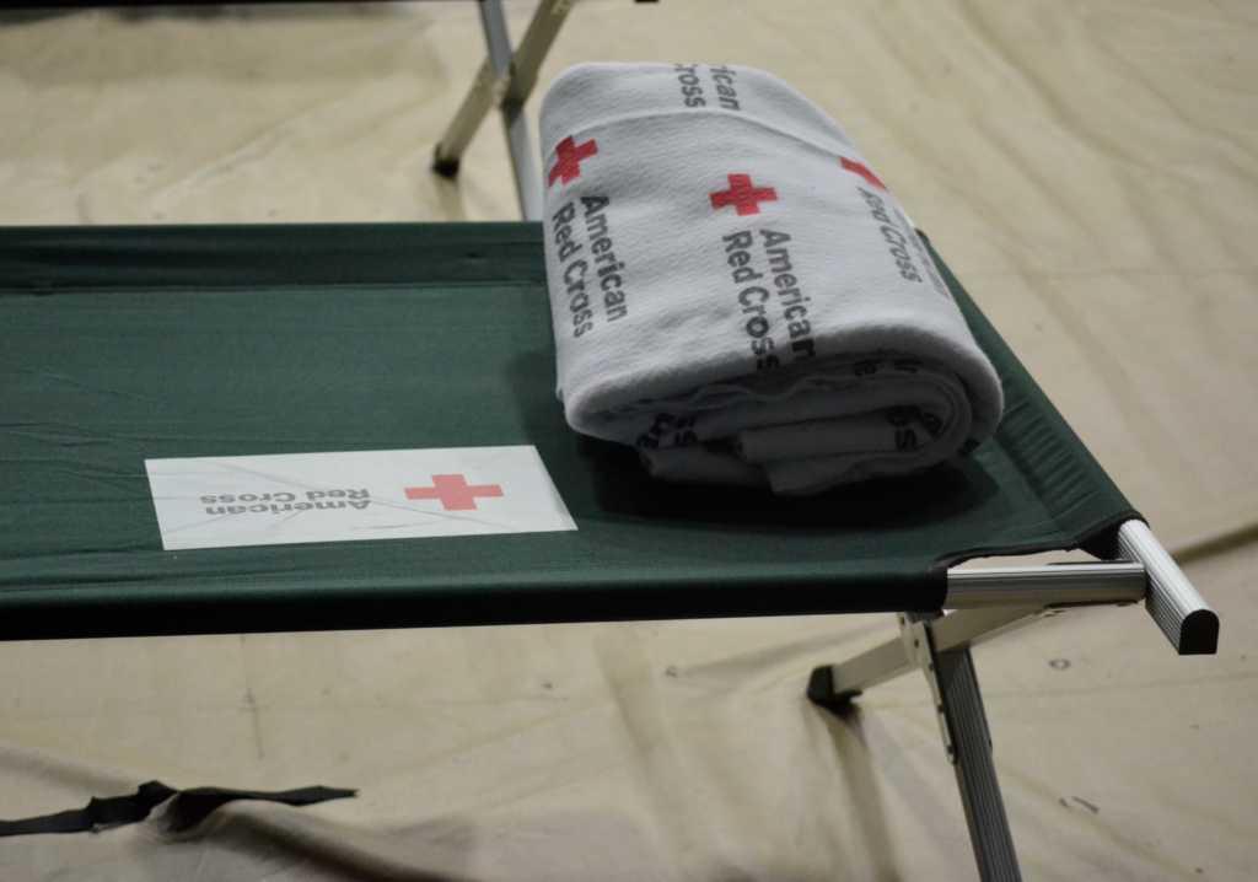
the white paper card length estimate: 0.25 metres.
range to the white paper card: 1.28 metres.
